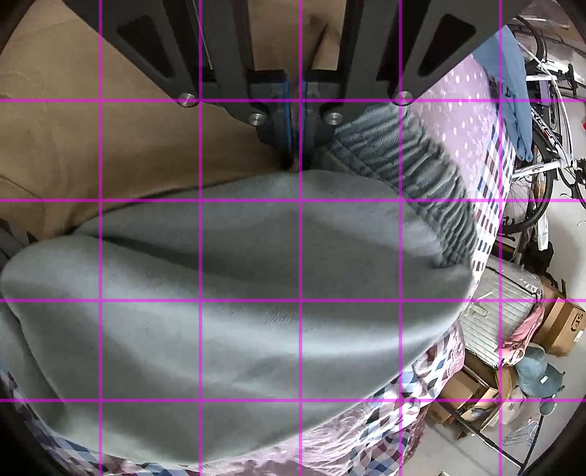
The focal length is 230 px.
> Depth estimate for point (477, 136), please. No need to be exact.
25 cm
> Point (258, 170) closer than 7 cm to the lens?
No
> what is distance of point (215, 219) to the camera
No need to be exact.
9 cm
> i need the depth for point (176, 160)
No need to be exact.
10 cm
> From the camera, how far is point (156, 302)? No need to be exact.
7 cm
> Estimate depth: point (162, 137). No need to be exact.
10 cm
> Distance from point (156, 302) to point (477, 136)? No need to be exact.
42 cm
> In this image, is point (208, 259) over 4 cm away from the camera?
Yes
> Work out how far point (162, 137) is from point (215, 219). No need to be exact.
6 cm
